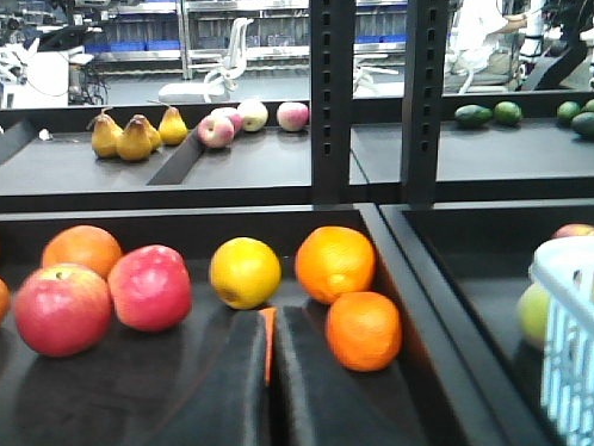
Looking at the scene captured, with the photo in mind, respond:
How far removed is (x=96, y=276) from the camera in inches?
24.35

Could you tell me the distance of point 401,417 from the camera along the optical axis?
53.5cm

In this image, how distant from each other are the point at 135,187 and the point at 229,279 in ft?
1.125

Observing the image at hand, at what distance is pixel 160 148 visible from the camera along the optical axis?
143.6cm

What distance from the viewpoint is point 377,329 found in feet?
1.850

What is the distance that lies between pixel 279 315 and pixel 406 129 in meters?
0.756

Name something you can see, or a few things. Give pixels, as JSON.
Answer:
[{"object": "white shirt", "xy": [486, 12]}, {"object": "white office chair", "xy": [236, 47]}]

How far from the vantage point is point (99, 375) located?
58.9cm

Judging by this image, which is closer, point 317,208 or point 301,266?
point 301,266

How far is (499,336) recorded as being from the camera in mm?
662

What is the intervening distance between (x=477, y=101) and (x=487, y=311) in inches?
40.49

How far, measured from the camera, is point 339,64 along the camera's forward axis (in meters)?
0.793

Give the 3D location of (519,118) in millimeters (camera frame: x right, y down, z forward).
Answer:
(569, -269, 1545)

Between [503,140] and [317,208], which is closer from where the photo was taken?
[317,208]

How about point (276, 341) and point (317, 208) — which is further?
point (317, 208)

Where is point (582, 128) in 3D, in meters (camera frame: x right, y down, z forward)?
(0.667, -0.223, 1.419)

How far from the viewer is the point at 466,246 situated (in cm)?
85.0

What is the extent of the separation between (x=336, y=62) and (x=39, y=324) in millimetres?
488
